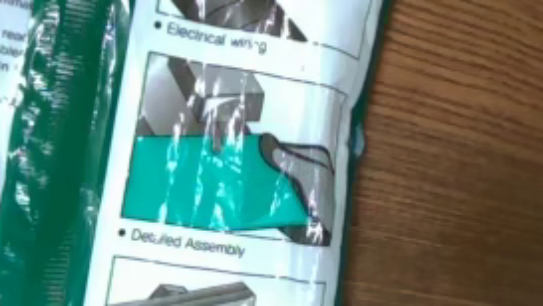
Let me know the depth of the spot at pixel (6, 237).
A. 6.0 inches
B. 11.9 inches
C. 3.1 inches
A
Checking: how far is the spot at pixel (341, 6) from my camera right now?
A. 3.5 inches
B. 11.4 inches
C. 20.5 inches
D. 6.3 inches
D
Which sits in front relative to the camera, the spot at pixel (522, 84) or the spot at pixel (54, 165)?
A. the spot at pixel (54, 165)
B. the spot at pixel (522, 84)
A
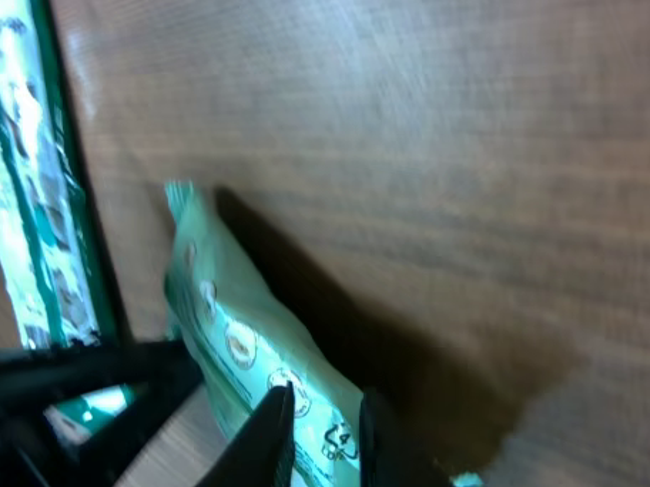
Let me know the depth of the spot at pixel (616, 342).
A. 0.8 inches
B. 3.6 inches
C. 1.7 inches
B
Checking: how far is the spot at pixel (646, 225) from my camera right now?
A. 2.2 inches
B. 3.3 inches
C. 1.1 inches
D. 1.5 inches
B
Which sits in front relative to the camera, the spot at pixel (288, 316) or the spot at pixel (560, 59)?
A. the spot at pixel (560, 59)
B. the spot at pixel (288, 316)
A
